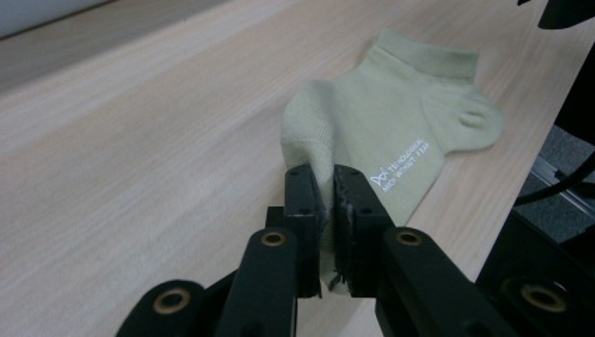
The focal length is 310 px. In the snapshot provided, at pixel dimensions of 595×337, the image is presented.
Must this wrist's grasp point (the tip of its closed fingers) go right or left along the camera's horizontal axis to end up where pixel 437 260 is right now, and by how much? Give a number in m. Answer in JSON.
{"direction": "right", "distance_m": 0.018}

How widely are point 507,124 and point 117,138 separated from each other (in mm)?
238

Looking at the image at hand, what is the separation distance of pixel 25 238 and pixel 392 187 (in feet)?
0.514

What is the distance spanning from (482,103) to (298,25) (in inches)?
5.18

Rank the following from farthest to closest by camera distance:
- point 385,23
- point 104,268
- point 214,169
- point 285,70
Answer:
1. point 385,23
2. point 285,70
3. point 214,169
4. point 104,268

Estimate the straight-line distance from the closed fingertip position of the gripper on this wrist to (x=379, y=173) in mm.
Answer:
53

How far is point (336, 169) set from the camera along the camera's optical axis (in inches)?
4.27

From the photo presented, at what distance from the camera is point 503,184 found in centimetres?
18.2

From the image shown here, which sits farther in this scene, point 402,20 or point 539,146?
point 402,20

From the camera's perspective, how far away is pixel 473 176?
180mm

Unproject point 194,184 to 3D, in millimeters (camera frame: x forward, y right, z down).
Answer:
(140, -47, 7)

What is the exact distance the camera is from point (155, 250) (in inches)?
4.85

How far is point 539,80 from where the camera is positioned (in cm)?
24.0

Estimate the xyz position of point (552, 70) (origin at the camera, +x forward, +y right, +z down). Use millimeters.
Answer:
(250, 210, -81)

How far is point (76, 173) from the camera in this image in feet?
0.426

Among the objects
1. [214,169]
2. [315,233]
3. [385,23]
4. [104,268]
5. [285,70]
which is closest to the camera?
[315,233]

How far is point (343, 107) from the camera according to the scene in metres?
0.169

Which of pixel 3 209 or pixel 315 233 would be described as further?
pixel 3 209

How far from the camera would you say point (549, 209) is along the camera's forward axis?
3.183 ft

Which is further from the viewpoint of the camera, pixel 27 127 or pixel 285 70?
pixel 285 70

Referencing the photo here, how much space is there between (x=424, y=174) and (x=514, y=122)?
0.325ft

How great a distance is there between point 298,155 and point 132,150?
0.082 meters

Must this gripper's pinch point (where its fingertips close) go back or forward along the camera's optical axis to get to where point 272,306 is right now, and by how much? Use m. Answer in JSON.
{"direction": "back", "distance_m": 0.062}

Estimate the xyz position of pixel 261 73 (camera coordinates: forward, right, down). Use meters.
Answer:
(0.179, -0.021, -0.056)

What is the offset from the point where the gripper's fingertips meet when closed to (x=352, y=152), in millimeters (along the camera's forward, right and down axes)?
(41, 18, -16)

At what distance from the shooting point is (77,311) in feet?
0.356
